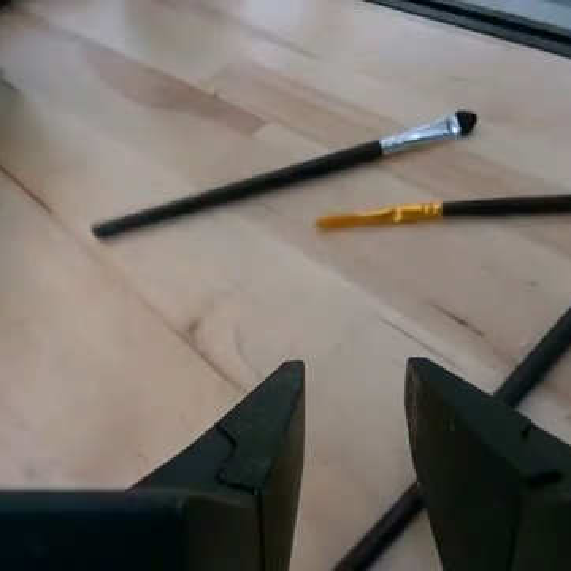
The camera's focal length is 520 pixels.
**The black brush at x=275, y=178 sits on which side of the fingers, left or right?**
left

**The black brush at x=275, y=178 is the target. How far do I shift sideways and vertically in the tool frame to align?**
left 2.2 cm and up 3.0 cm

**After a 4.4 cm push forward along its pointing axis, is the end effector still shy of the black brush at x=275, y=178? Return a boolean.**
true

